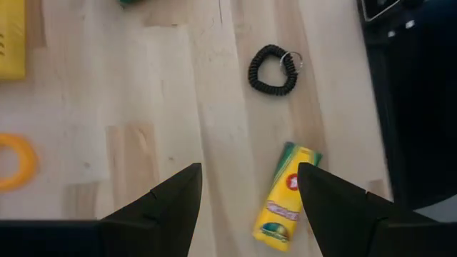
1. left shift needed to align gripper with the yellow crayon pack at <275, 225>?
no
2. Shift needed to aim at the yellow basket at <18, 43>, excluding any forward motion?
Slide 20.3 cm to the left and 5.9 cm up.
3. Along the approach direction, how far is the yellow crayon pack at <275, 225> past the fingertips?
6.8 cm or so.
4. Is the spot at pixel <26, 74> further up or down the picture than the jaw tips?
In the picture, the spot at pixel <26, 74> appears further up.
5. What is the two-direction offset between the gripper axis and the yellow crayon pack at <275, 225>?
The in-plane displacement from the gripper axis to the yellow crayon pack at <275, 225> amounts to 2.9 cm to the right and 9.4 cm down.
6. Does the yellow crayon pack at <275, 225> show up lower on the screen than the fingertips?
Yes.
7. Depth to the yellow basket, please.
Roughly 20.7 cm.
